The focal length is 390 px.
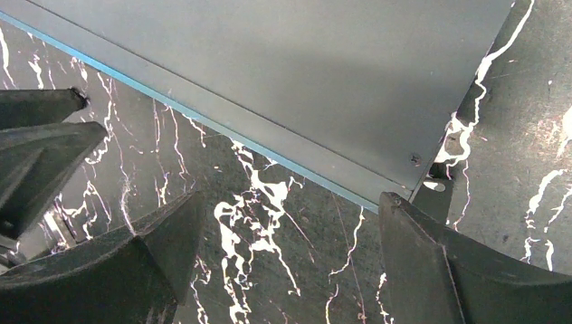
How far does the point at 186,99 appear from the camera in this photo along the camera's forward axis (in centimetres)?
20.7

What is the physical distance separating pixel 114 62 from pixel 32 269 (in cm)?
16.6

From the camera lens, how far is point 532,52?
0.531 ft

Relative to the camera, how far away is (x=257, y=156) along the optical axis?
25.9 centimetres

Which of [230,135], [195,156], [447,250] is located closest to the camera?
[447,250]

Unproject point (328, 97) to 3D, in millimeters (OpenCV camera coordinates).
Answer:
(19, -28, 169)

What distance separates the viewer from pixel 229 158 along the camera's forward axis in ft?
0.891

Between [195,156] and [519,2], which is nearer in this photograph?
[519,2]

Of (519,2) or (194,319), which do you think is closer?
(519,2)

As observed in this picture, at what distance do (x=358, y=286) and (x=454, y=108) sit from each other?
0.161 metres

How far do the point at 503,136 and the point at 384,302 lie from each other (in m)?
0.139

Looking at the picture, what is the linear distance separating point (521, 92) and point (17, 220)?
273 mm

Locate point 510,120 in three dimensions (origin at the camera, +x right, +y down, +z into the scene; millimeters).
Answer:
(106, -19, 178)

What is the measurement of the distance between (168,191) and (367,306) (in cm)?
17.4

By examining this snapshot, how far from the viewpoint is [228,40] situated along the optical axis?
0.180m

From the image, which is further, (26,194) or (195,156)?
(195,156)

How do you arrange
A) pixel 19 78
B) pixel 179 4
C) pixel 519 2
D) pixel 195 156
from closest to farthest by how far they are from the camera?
pixel 519 2 < pixel 179 4 < pixel 195 156 < pixel 19 78

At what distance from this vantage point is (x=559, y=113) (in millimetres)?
167

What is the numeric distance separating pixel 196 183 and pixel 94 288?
0.224m

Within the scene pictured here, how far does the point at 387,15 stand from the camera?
143mm

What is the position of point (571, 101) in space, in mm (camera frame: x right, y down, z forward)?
(125, -26, 163)

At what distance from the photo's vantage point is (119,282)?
8.6cm

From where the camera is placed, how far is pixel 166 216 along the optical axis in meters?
0.115
